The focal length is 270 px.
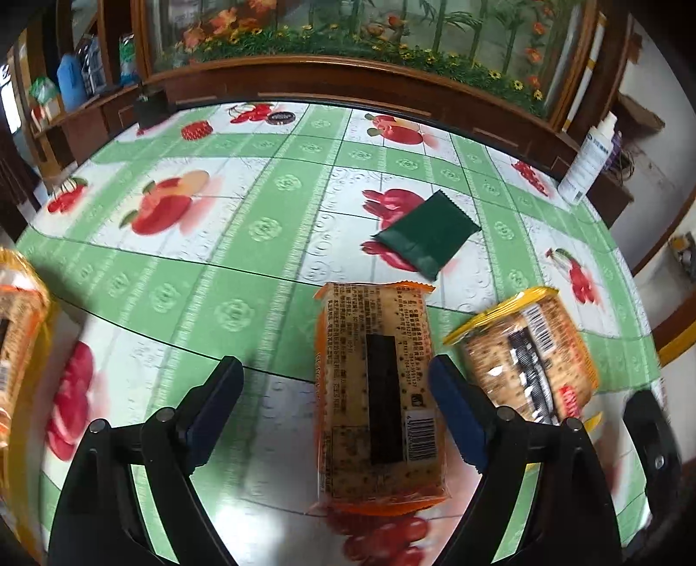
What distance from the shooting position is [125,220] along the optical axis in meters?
0.18

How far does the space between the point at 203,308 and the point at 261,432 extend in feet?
0.26

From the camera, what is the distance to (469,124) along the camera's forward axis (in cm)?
83.3

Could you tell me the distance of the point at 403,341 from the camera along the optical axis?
123 mm

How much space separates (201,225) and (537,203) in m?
0.37

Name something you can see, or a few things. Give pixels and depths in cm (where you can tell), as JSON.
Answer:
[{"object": "dark green packet", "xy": [426, 235], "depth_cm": 18.7}, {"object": "fruit-print tablecloth", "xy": [261, 226], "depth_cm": 18.6}, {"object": "wooden ledge", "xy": [348, 82], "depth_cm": 78.1}, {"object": "yellow-wrapped cracker pack", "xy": [527, 362], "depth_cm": 10.8}, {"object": "white spray bottle", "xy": [587, 161]}, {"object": "orange cracker pack", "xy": [379, 392], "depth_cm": 10.8}]

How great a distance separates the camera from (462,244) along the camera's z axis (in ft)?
0.62

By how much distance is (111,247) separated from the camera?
16.5cm

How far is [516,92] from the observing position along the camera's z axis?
2.220ft

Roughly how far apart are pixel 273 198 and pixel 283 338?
0.12 m

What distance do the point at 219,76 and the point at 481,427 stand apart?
1213 mm

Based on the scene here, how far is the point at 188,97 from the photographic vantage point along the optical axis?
2.657 feet

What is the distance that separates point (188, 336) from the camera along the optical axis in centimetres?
13.6

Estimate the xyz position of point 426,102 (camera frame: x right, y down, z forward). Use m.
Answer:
(0.348, -0.691, 0.802)

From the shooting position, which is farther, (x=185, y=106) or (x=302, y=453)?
(x=185, y=106)

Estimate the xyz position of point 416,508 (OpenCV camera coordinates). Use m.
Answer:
(0.036, 0.096, 0.082)

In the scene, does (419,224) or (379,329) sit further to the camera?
(419,224)

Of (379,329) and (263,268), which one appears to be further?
(263,268)
